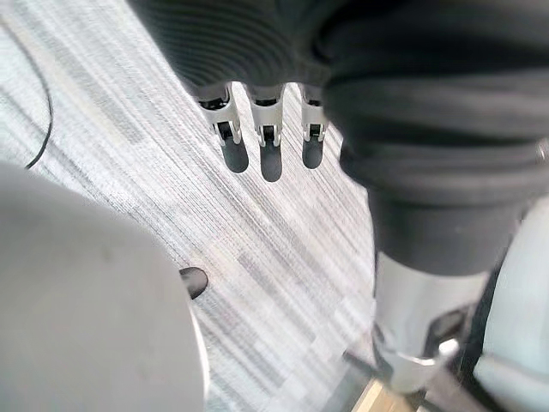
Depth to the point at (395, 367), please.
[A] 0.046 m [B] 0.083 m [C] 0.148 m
B
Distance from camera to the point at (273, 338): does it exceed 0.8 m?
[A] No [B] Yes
A
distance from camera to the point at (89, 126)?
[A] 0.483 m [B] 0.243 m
A
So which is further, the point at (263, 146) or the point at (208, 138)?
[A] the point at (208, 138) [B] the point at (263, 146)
A
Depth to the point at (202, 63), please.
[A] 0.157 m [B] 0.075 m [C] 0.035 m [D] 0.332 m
B
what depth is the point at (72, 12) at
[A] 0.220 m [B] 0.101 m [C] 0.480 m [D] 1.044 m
C
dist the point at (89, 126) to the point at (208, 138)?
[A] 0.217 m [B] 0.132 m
A
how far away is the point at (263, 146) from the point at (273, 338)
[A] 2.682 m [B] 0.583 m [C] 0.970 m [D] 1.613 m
B
